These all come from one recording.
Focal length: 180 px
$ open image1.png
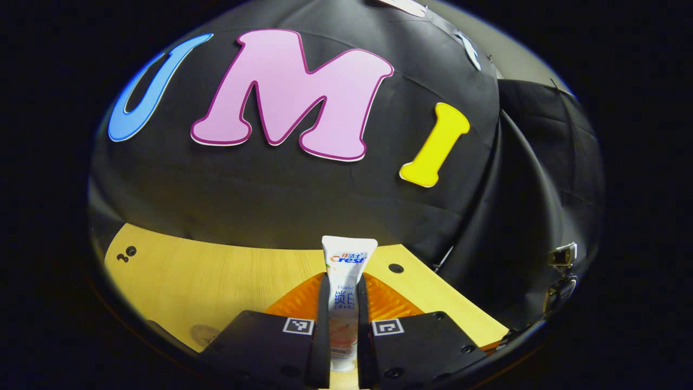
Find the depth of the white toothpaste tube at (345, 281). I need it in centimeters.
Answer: 12.1
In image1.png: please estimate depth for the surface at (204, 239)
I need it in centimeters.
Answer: 35.4
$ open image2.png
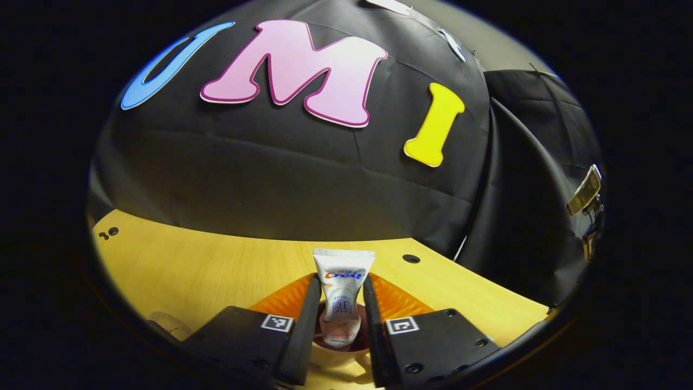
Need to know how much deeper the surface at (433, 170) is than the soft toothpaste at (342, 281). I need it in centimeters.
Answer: 37.7
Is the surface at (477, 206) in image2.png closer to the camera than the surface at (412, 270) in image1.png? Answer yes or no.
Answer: no
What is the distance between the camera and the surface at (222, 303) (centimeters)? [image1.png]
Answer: 22.1
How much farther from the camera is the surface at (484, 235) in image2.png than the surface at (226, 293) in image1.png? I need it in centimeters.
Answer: 30.8
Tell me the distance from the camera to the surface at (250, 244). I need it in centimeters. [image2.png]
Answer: 34.6
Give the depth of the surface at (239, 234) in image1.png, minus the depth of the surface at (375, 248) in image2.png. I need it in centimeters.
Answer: -8.6
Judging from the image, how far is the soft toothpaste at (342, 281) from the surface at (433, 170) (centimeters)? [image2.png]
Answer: 50.1
